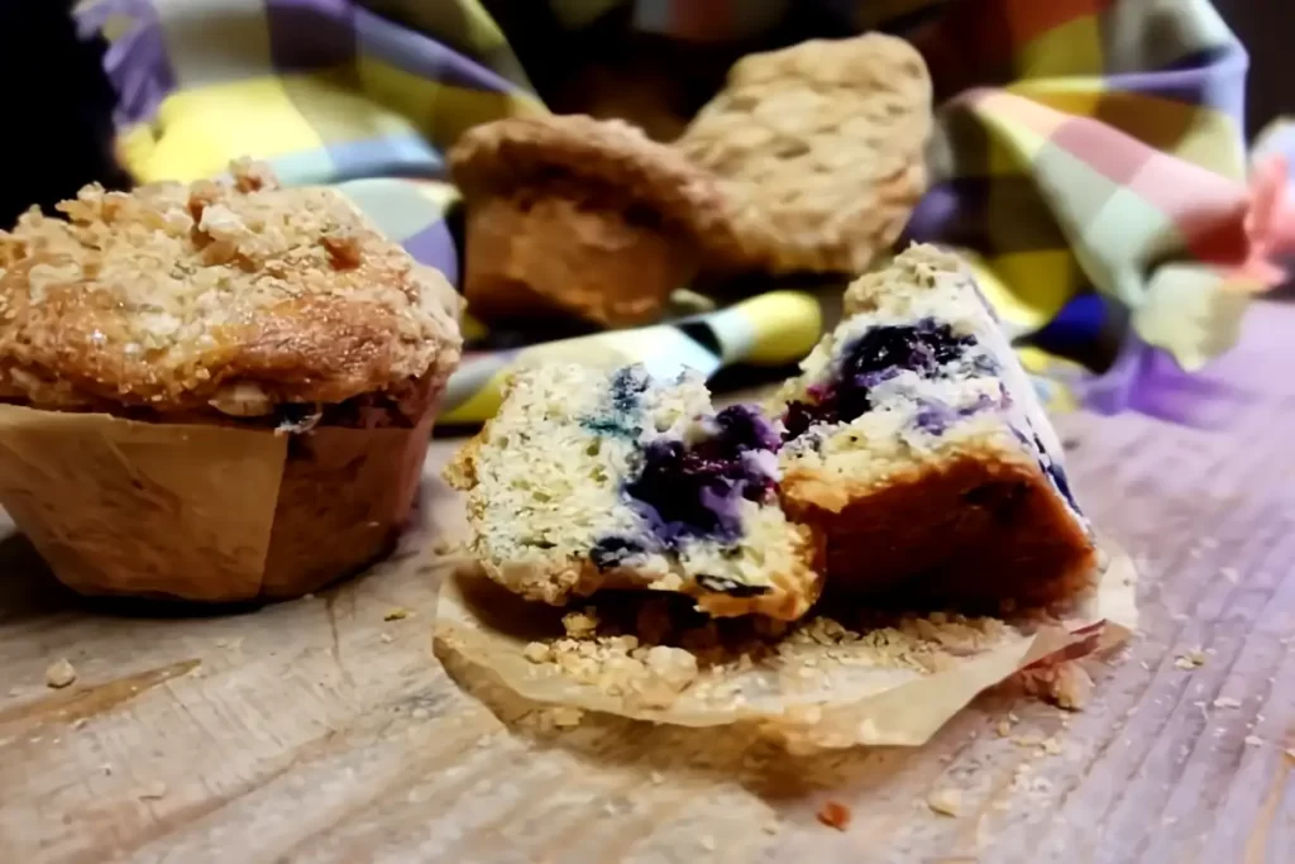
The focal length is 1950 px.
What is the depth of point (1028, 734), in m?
0.343
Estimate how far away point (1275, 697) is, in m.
0.355
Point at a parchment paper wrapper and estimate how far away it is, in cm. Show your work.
Position in the image: (783, 676)
Edges: (440, 649), (1124, 639)
Size in the image = sqrt((1124 - 440)**2 + (649 - 639)**2) = 684 px
Physical size ~ 12.2 cm
Distance = focal length * physical size / size in the image = 1950 * 12.2 / 684 = 34.8 cm
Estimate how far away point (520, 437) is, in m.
0.382
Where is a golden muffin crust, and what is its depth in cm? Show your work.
Position in the image: (592, 171)
Edges: (460, 141), (726, 203)
Size in the image = sqrt((726 - 460)**2 + (203 - 141)**2) = 273 px
Physical size ~ 6.9 cm
Distance = focal length * physical size / size in the image = 1950 * 6.9 / 273 = 49.3 cm
